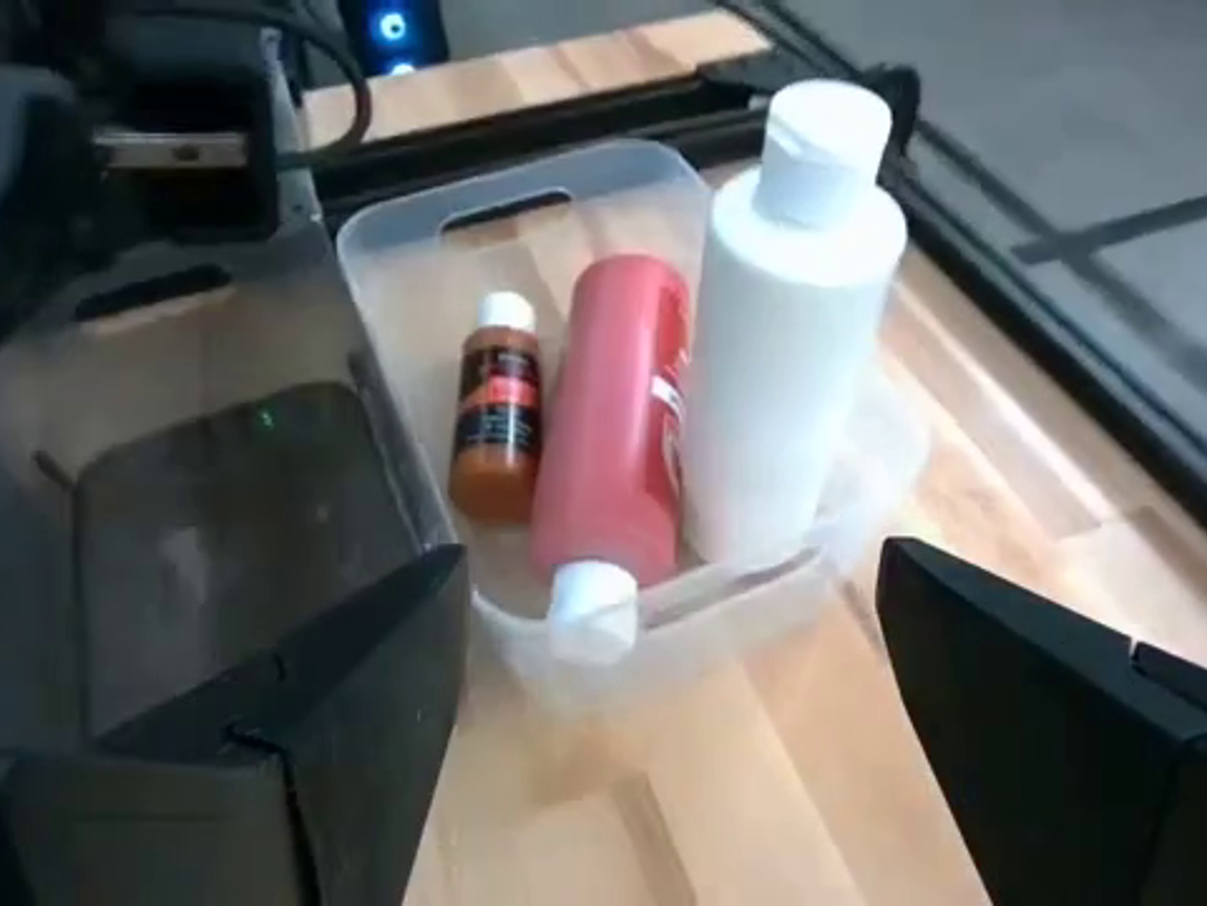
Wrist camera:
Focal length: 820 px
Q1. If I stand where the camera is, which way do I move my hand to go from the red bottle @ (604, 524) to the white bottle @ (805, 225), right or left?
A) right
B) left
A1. A

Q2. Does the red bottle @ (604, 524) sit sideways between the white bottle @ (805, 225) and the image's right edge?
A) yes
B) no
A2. B

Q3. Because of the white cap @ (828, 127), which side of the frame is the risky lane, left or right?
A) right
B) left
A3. A

